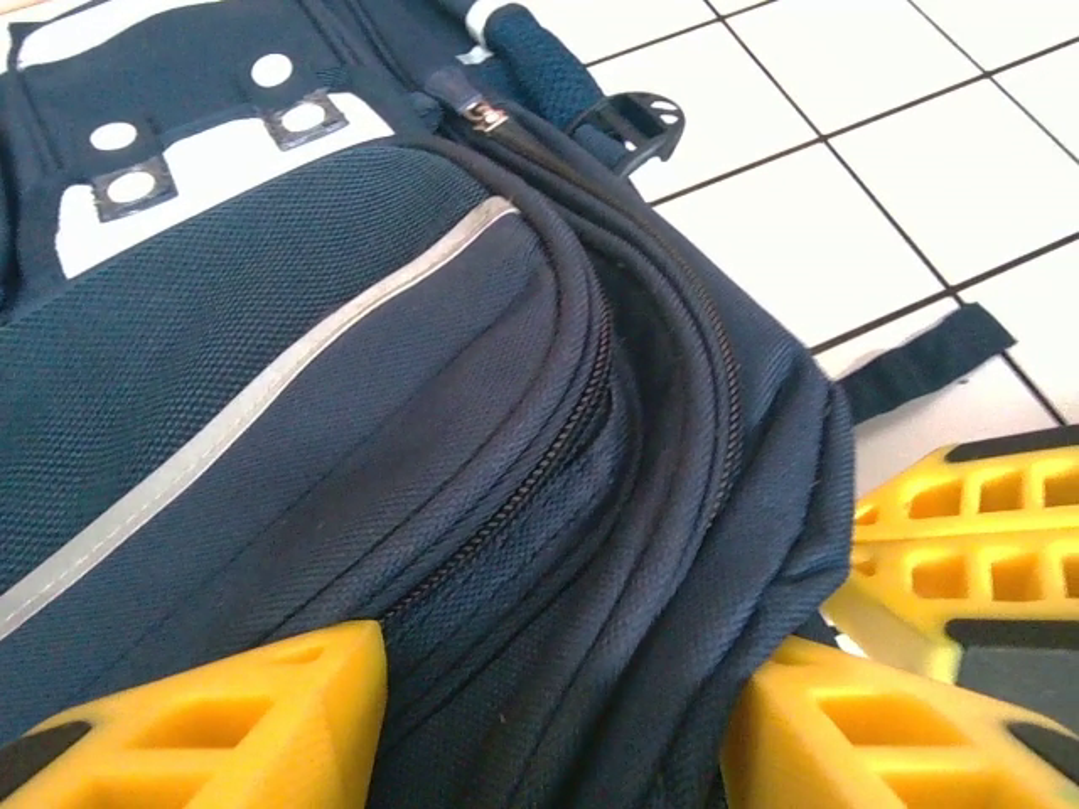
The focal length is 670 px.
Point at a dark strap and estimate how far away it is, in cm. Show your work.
Location: (968, 337)
Opposite edges: (910, 341), (939, 389)
Size in the image = sqrt((939 - 910)^2 + (389 - 341)^2) = 56 px
Physical size ≈ 2.3 cm
Distance from the camera = focal length * physical size / size in the image = 670 * 2.3 / 56 = 27.5 cm
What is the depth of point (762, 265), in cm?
30.3
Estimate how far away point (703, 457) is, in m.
0.089
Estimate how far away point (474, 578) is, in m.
0.092
